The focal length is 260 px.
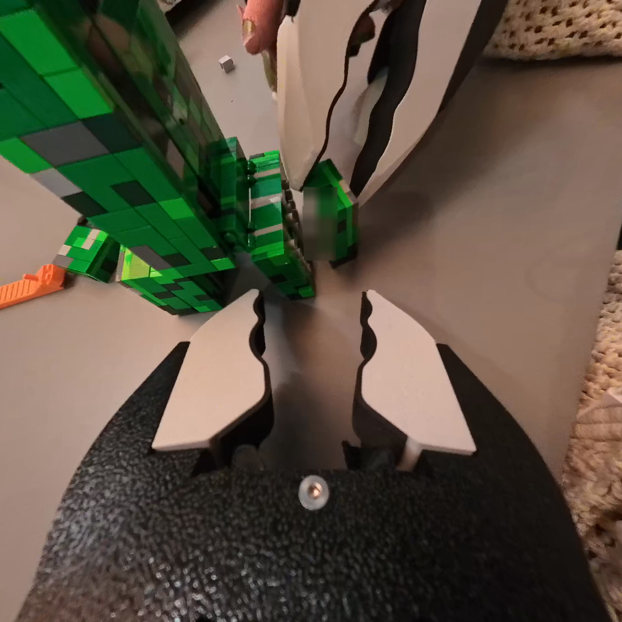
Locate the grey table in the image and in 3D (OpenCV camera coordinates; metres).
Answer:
(471, 235), at (0.096, -0.045, 0.156)

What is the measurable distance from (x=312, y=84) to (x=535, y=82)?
0.20 m

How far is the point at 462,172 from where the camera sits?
0.17m

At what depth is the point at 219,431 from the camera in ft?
0.21

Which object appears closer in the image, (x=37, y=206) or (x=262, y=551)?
(x=262, y=551)

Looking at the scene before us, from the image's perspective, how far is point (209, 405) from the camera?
70 mm

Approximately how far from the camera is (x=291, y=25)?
0.294 feet

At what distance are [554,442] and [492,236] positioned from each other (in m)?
0.11

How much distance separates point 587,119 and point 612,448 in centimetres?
20.2

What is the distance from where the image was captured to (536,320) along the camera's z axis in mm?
134

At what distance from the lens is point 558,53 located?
184 millimetres

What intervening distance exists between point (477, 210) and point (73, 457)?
0.28 m

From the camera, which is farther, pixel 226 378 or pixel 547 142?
pixel 547 142

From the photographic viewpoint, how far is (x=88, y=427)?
151 millimetres

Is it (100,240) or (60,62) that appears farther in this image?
(100,240)

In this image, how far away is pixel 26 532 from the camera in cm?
13.7

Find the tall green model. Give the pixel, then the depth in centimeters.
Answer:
(111, 161), 6.9 centimeters

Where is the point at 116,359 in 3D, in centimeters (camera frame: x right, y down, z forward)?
(-12.2, 3.0, 16.4)

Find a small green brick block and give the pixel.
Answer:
[331, 218]

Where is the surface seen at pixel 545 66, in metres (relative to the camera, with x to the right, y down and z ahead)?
(0.171, -0.179, 0.191)
